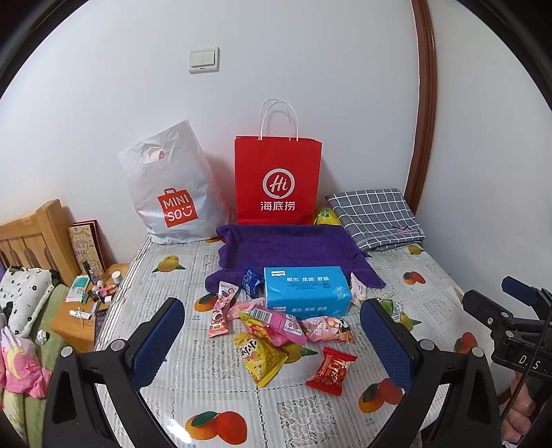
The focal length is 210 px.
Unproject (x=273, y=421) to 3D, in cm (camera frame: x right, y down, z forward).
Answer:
(0.1, 24.5, 20.6)

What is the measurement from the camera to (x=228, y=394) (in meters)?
0.239

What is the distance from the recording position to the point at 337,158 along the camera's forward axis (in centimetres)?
65.3

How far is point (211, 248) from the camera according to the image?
0.545 metres

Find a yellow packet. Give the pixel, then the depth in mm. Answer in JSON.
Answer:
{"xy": [259, 358], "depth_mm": 259}

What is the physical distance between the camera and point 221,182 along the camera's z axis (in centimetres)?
63.8

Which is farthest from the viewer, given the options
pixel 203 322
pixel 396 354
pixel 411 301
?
pixel 411 301

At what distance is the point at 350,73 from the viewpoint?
49.3cm

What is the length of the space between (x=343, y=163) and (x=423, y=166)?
361 millimetres

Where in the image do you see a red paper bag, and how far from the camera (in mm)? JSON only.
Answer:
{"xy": [278, 183], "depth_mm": 542}

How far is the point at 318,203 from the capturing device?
72.7cm

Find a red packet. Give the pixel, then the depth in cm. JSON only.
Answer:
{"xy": [331, 370], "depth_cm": 25.6}

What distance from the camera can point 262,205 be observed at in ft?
1.880

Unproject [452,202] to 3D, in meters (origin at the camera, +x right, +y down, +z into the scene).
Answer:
(0.649, -0.134, 0.554)

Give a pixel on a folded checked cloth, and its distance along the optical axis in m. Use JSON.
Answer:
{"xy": [373, 217], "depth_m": 0.649}

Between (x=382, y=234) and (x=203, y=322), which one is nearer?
(x=203, y=322)

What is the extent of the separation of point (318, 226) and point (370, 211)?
0.699ft

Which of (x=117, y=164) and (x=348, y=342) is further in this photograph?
(x=117, y=164)

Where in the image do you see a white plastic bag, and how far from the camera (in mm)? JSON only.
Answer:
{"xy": [170, 185], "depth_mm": 457}

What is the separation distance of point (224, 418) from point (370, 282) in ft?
1.299

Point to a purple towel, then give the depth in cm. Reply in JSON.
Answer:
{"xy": [289, 248], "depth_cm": 56.1}

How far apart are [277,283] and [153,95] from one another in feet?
2.066

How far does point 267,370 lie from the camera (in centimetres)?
25.9
